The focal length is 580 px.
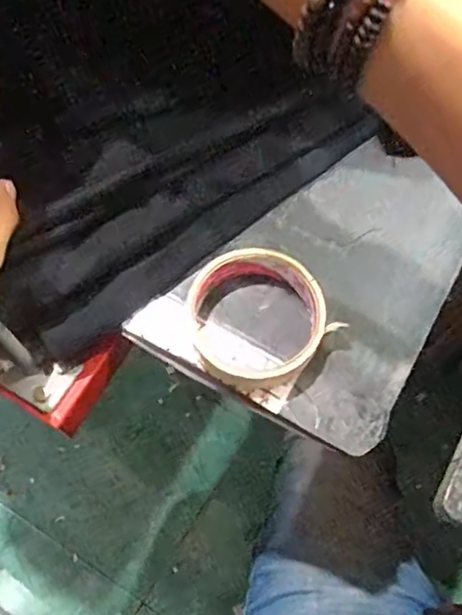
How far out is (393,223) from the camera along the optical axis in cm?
41.1

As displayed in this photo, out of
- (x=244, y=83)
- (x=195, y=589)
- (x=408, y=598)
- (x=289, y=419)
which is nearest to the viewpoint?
(x=289, y=419)

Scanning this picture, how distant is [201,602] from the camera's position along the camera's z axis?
1100mm

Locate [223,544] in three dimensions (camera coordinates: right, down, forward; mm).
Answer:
(-14, 478, 1141)

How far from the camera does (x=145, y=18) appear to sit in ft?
1.208

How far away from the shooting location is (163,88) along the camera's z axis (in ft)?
1.266

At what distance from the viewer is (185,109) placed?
39.4 centimetres

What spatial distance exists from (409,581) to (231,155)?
411mm

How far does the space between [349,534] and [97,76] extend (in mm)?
451

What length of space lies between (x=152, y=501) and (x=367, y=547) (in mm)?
722

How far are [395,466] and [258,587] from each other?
182 millimetres

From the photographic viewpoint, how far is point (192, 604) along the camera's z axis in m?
1.099

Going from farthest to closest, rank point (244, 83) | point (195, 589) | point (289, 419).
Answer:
1. point (195, 589)
2. point (244, 83)
3. point (289, 419)

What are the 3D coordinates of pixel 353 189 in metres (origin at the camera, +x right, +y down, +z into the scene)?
(0.089, -0.085, 0.421)

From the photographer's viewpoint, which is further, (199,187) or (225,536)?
(225,536)

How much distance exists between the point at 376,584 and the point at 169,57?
0.472 m

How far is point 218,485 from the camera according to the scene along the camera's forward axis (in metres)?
1.182

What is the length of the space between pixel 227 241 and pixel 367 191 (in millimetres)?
108

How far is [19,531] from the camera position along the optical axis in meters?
1.153

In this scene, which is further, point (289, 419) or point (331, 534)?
point (331, 534)

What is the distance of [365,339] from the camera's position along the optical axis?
38.0cm

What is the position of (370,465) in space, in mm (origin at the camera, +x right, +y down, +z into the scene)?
(143, 161, 577)

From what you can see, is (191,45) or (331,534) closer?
(191,45)
